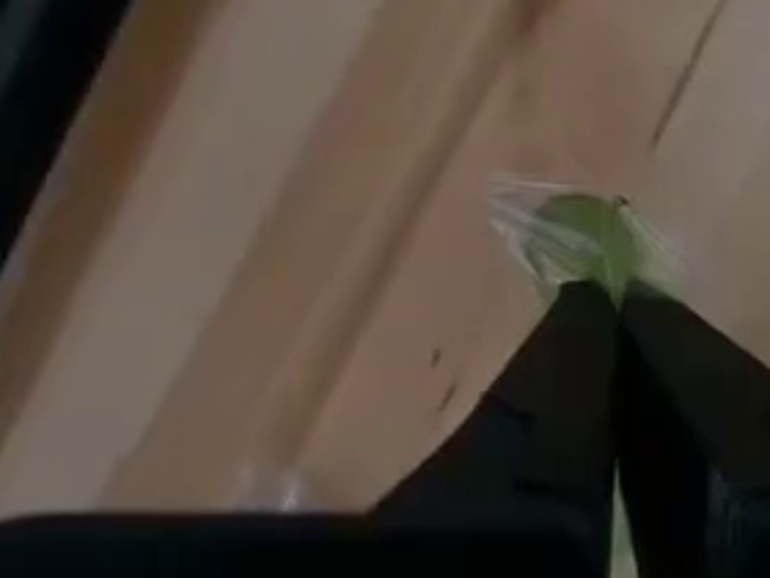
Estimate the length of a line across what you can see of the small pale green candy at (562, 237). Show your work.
Actual span ≈ 2.7 cm
Edges: (493, 223), (652, 255)
Span in the image = sqrt((652 - 493)^2 + (255 - 223)^2) = 162 px
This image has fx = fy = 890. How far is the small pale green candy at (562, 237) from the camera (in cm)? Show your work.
Distance from the camera = focal length * actual span / span in the image = 890 * 2.7 / 162 = 14.8 cm
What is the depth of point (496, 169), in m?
0.148
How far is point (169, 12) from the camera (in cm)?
16.0
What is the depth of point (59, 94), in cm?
15.7
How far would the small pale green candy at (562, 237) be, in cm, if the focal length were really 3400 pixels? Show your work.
Distance from the camera = focal length * actual span / span in the image = 3400 * 2.7 / 162 = 56.7 cm
